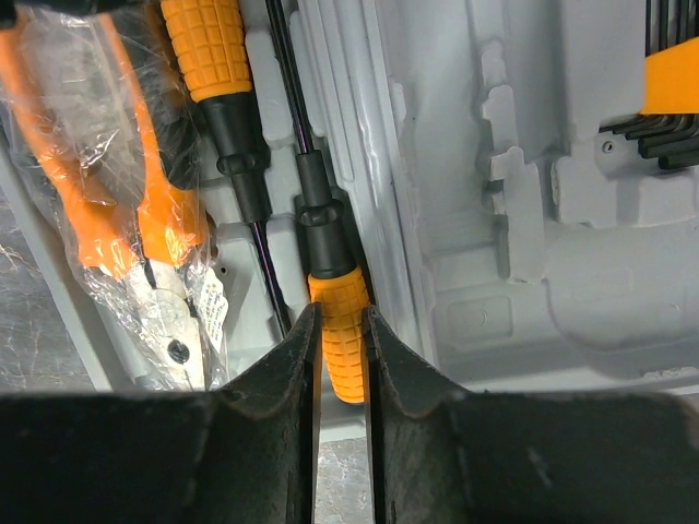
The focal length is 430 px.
How far apart sideways are the gripper tips and the tool kit at x=472, y=168, and in what direction? I need it in millimetres. Return JSON. Count left as positive.
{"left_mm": -46}
Give the along-axis distance from the fingertip plane to the tool kit at x=472, y=168. I need it in millimetres. Return JSON.
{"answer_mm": 39}
how far from the orange screwdriver handle at x=343, y=297 are the gripper tips right now
I need it in millimetres. Return JSON.
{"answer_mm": 6}
